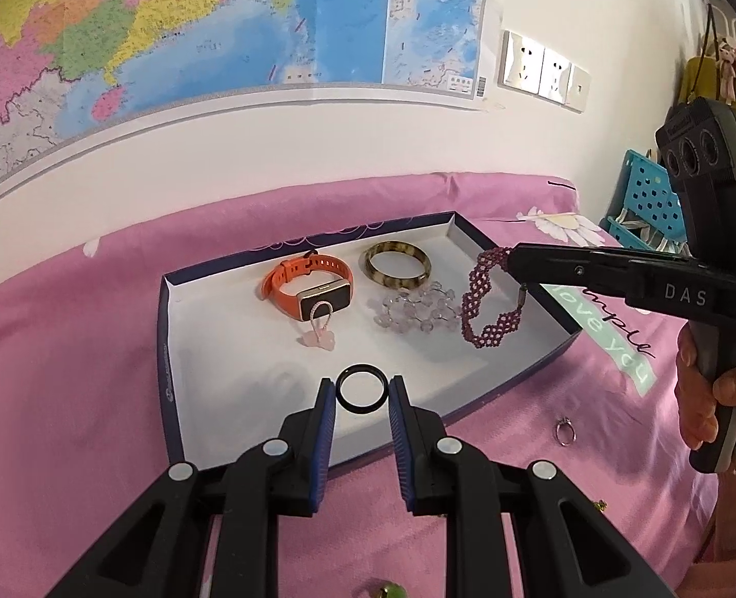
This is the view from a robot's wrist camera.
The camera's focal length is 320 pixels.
camera to the point at <404, 142> distance pls Answer: 34.2 centimeters
What's the 3D distance the point at <237, 420> to the point at <404, 142>? Answer: 33.6 centimeters
Distance of the point at <249, 366> from the lens? Answer: 20.0 centimeters
which is nearer, the point at <415, 354> or the point at <311, 279> Answer: the point at <415, 354>
How far off is the point at <129, 262> from the point at <415, 354>? Answer: 28.8 centimeters
What's the camera's distance to the point at <324, 337>? Answer: 22.0 centimeters
